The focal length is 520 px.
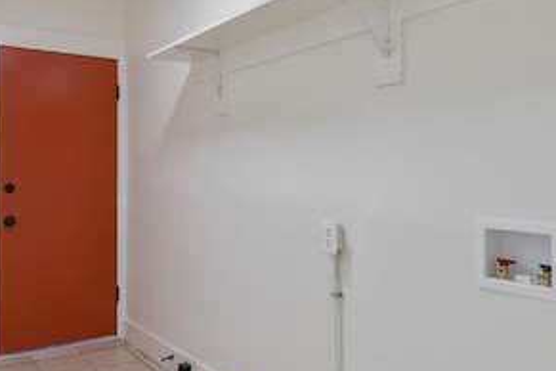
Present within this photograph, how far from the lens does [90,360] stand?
10.4ft

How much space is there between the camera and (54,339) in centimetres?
332

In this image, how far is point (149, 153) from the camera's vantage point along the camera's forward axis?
3.33m

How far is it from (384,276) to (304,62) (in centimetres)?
91

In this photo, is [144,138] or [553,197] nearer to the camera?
[553,197]

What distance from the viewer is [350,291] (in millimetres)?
1990

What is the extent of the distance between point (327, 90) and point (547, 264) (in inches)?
37.9

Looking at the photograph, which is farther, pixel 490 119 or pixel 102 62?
pixel 102 62

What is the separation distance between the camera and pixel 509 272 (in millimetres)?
1572

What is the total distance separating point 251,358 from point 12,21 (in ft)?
8.50

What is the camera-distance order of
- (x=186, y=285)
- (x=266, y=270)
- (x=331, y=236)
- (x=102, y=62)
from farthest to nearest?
1. (x=102, y=62)
2. (x=186, y=285)
3. (x=266, y=270)
4. (x=331, y=236)

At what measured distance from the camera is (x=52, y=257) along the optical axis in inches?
130

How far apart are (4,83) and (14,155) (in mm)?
473

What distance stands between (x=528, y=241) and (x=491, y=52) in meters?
0.54

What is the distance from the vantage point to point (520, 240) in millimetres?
1573

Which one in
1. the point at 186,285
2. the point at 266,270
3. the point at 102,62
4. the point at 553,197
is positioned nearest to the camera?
the point at 553,197

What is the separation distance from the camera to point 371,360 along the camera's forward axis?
191 cm

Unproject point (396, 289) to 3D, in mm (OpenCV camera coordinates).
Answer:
(385, 355, 1831)

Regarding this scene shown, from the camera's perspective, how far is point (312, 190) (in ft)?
6.99

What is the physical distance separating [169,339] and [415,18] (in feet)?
7.54

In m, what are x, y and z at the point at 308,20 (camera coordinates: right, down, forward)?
(0.11, -0.66, 2.11)

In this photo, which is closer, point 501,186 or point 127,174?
point 501,186

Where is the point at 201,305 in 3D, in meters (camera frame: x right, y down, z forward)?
(-0.44, 0.66, 2.81)
